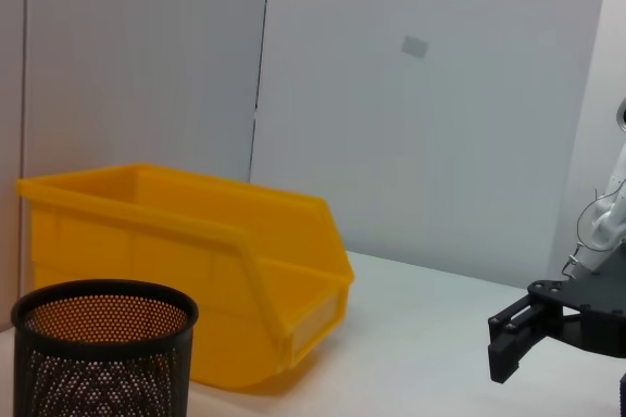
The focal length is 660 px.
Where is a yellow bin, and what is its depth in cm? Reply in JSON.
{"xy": [185, 263], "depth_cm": 44.0}
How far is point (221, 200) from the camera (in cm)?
56.5
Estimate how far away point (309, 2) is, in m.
0.812
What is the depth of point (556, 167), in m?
0.777
